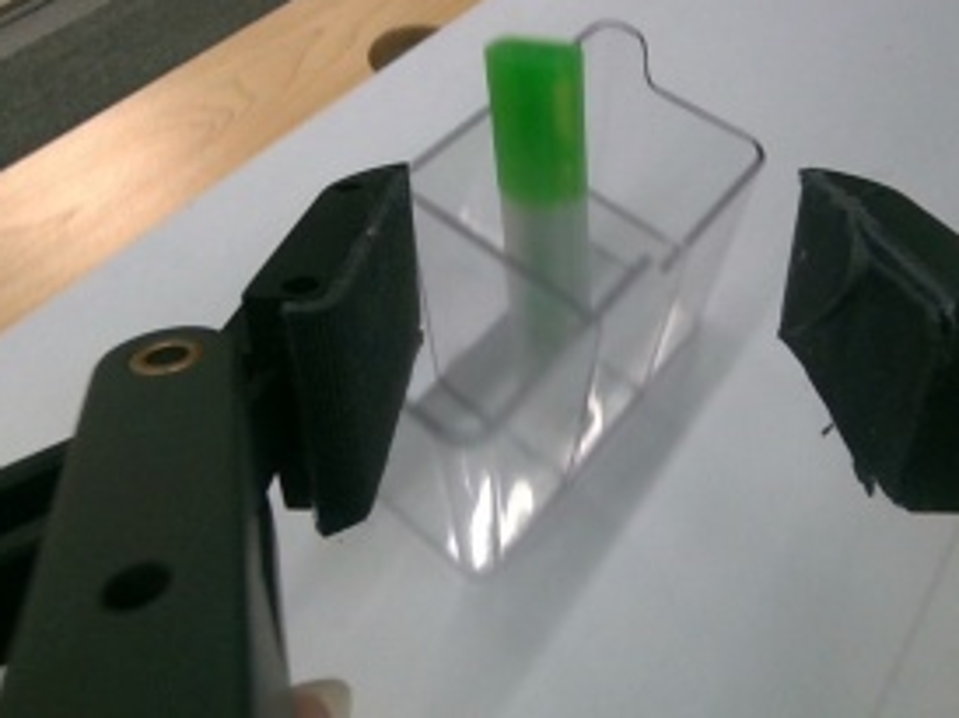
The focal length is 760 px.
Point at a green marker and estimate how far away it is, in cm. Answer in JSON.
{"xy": [533, 68], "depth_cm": 18.1}
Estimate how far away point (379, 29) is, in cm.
41.1
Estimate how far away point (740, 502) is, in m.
0.247
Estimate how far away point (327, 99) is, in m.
0.376
